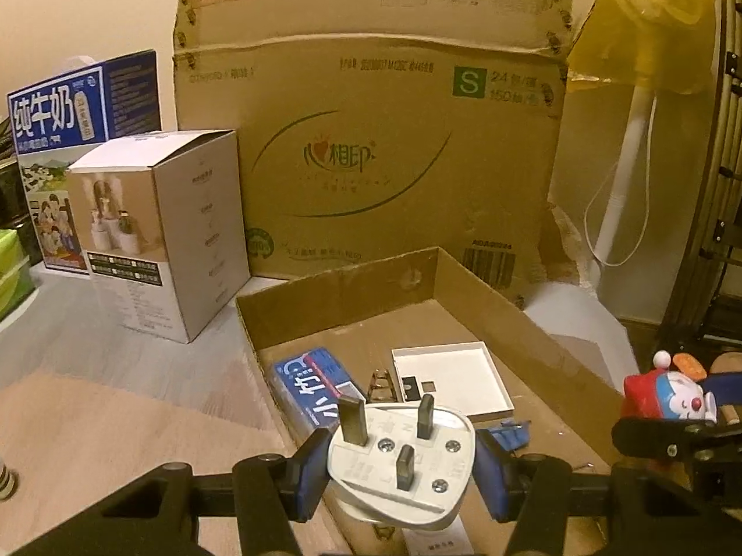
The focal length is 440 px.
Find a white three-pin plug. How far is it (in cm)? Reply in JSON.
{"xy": [401, 464], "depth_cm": 11.9}
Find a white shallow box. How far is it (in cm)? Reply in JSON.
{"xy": [450, 380], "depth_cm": 37.1}
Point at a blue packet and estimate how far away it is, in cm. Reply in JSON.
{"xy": [308, 383], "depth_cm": 31.9}
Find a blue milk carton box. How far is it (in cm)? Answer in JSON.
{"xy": [66, 133], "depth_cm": 35.0}
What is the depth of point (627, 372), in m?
0.41
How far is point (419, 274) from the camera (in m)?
0.44
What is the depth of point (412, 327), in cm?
43.2
